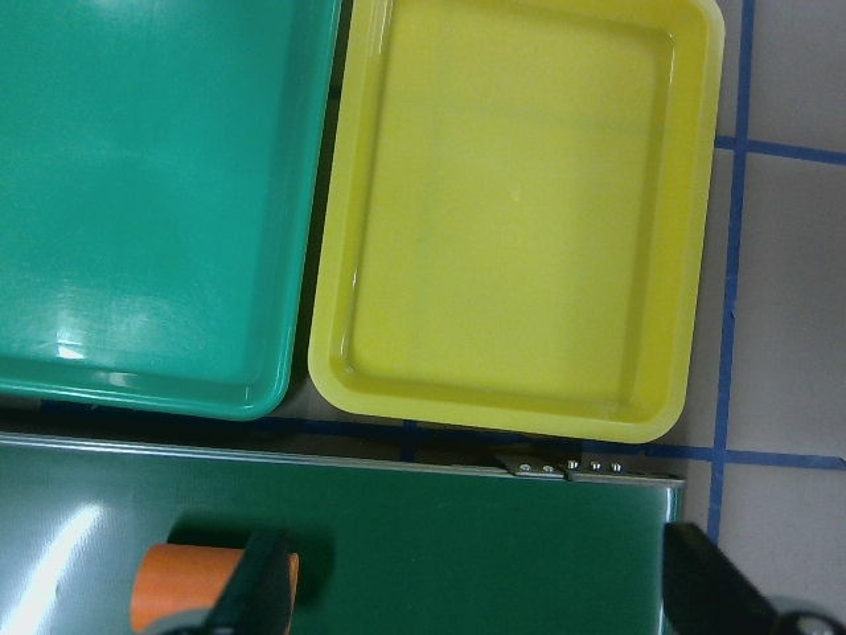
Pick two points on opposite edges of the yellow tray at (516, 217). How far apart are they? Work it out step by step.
True span: about 26.0 cm
Edge pixels: (332, 184), (702, 225)
Span in the image = sqrt((702 - 332)^2 + (225 - 184)^2) = 372 px
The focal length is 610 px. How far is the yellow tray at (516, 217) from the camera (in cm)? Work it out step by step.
Depth = focal length * true span / span in the image = 610 * 26.0 / 372 = 42.6 cm
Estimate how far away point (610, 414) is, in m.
0.44
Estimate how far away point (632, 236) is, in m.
0.46
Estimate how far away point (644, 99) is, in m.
0.46
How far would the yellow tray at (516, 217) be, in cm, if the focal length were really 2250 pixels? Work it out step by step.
Depth = focal length * true span / span in the image = 2250 * 26.0 / 372 = 157.3 cm
